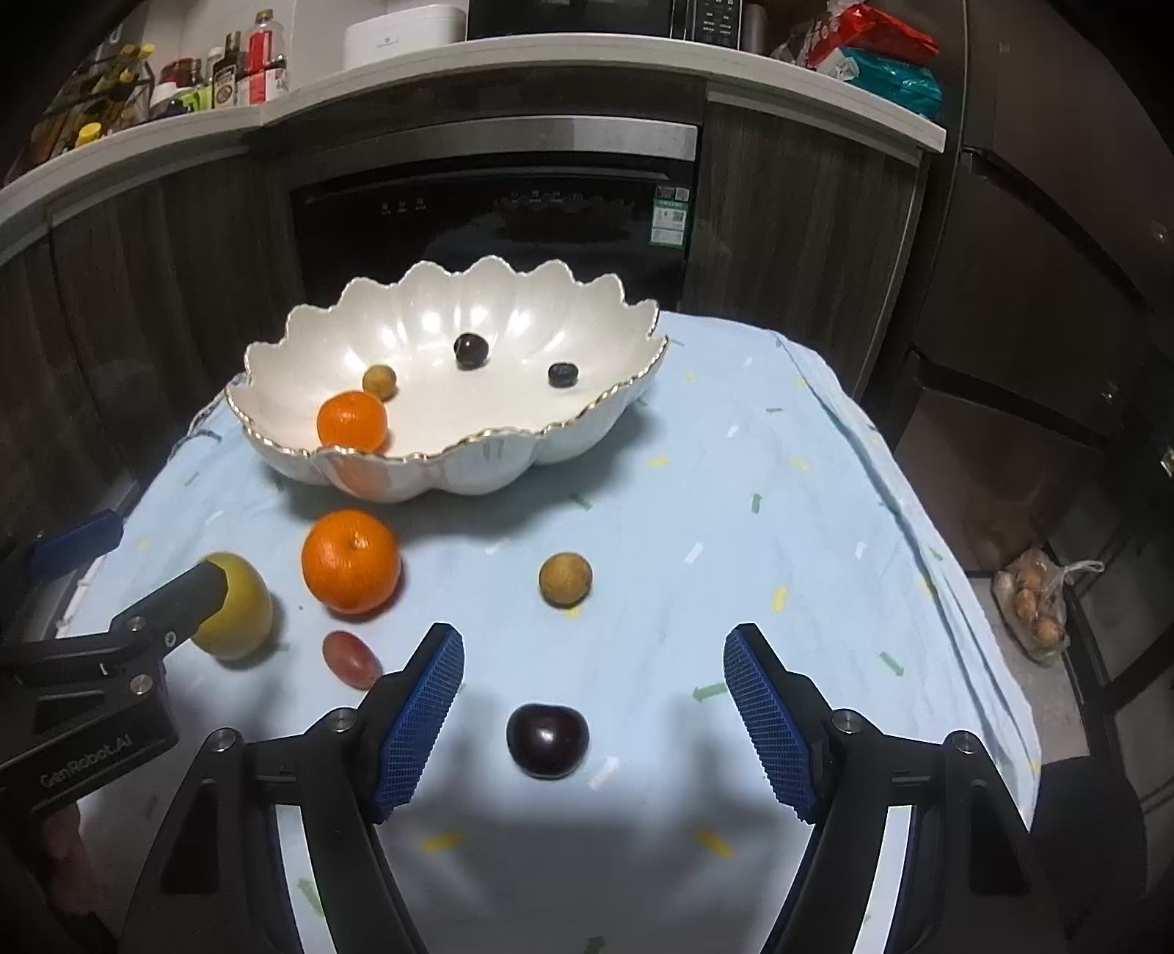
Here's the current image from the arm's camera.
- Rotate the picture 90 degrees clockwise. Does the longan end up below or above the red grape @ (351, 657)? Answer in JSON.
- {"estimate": "below"}
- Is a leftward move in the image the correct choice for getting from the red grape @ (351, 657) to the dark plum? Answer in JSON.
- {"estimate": "no"}
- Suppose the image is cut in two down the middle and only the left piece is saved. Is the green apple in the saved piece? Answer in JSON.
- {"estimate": "yes"}
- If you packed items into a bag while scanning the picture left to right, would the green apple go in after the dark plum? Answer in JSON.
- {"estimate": "no"}
